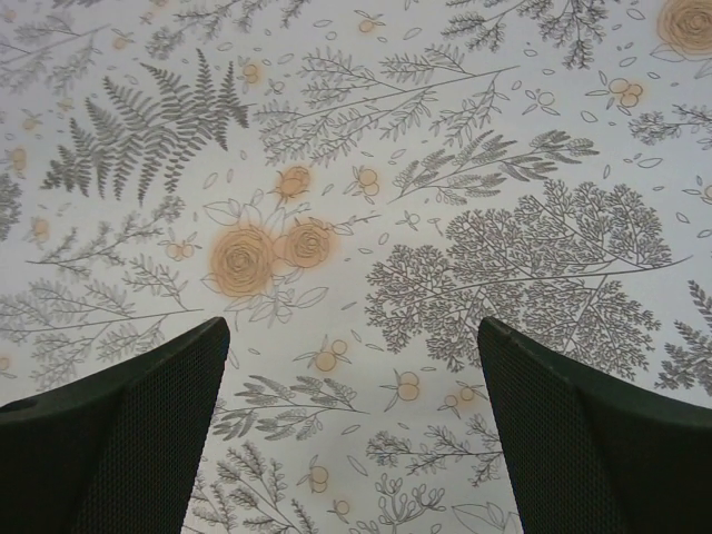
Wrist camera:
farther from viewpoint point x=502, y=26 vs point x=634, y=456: Point x=502, y=26.
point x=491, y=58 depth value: 0.246 m.
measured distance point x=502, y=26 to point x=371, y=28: 0.077 m.
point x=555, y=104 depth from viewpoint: 0.235 m.
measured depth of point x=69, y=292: 0.282 m.
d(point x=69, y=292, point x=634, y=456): 0.316 m.
